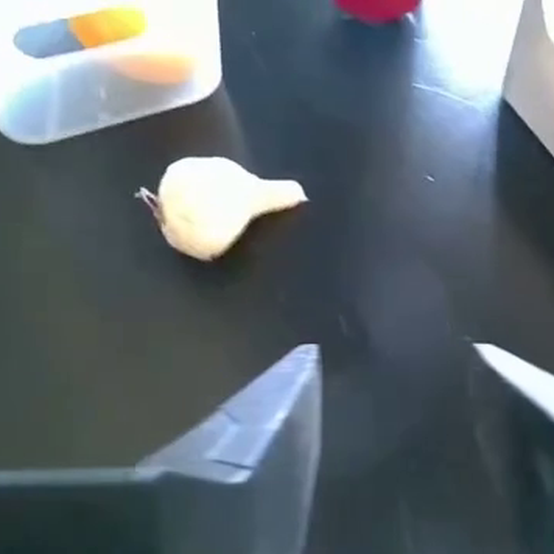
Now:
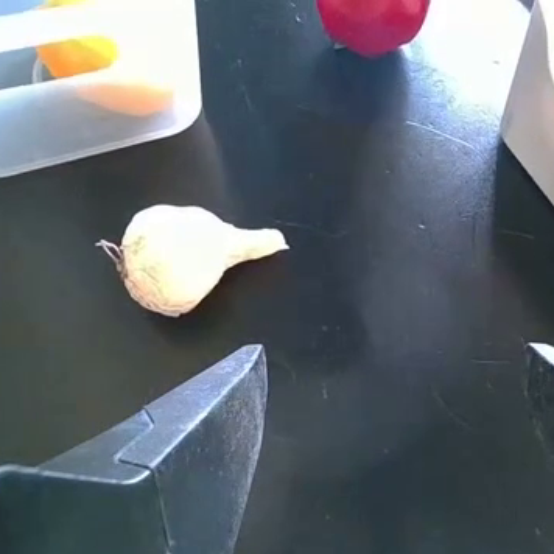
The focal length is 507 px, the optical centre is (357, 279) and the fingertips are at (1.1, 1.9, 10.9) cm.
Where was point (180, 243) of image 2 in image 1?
[211, 195]
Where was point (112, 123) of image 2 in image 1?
[141, 92]
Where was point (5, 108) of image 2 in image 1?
[46, 76]
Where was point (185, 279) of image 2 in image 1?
[216, 224]
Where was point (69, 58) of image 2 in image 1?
[101, 28]
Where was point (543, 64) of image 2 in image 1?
[541, 26]
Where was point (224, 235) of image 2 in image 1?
[249, 187]
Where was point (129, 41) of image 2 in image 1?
[155, 12]
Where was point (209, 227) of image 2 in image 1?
[235, 180]
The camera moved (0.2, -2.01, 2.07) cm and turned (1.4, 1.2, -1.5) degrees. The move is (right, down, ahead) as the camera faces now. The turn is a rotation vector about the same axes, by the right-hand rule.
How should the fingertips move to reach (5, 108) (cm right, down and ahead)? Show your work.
In image 1: (46, 76)
Lens distortion: small
Corrected for the turn = (46, 76) rotated by (-1.4, -1.2, 1.5) degrees = (40, 80)
Parallax in x = 40 − 5 = 35 px
Pixels from centre = 40 − 357 = -317 px
Depth = (focal length × move right − pixels from centre × move ahead) / parallax = (507 × 0.2 − (-317) × 2.07) / 35 = (101.4 − (-656.19)) / 35 = 757.59 / 35 = 21.6 cm
Right of the camera ≈ -15.2 cm
Down from the camera ≈ -7.4 cm
From the fingertips = (right, down, depth) − fingertips = (-15.2, -7.4, 21.6) − (1.1, 1.9, 10.9) = (-16.3, -9.3, 10.7) cm
Between the fingers? no
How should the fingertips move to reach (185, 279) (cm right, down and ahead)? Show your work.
In image 1: (216, 224)
Lens distortion: small
Corrected for the turn = (216, 224) rotated by (-1.4, -1.2, 1.5) degrees = (206, 232)
Parallax in y = 232 − 279 = -47 px
Pixels from centre = 232 − 279 = -47 px
Depth = (focal length × move down − pixels from centre × move ahead) / parallax = (507 × (-2.01) − (-47) × 2.07) / (-47) = (-1019.07 − (-97.29)) / (-47) = -921.78 / (-47) = 19.6 cm
Right of the camera = (x − centre x) × depth / focal length = (185 − 357) × 19.6 / 507 = -6.6 cm
Down from the camera = (y − centre y) × depth / focal length = (279 − 279) × 19.6 / 507 = 0.0 cm
From the fingertips = (right, down, depth) − fingertips = (-6.6, 0.0, 19.6) − (1.1, 1.9, 10.9) = (-7.7, -1.9, 8.7) cm
Between the fingers? no
